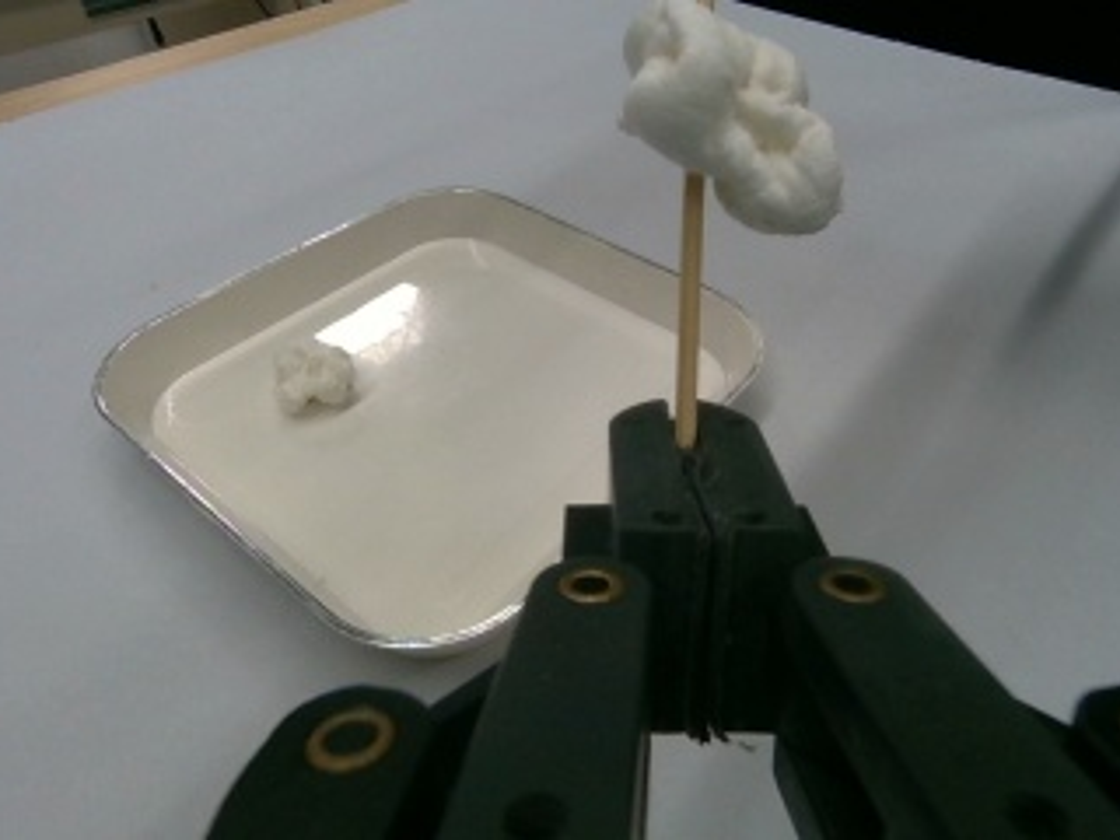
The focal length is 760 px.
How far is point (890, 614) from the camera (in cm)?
6.7
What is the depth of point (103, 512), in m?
0.199
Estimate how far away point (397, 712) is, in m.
0.060
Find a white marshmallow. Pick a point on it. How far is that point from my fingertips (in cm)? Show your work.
Where the fingertips would meet: at (663, 470), depth ≈ 11.4 cm
White marshmallow: at (719, 96), depth ≈ 9.5 cm
Ahead = object depth - fingertip depth = 9.5 - 11.4 = -1.9 cm
Right of the fingertips ≈ 0.5 cm
Down from the fingertips ≈ -4.8 cm
Distance = √(ahead² + right² + down²) = √((-1.9)² + 0.5² + (-4.8)²) = 5.2 cm
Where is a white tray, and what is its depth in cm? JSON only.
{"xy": [393, 498], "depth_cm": 20.2}
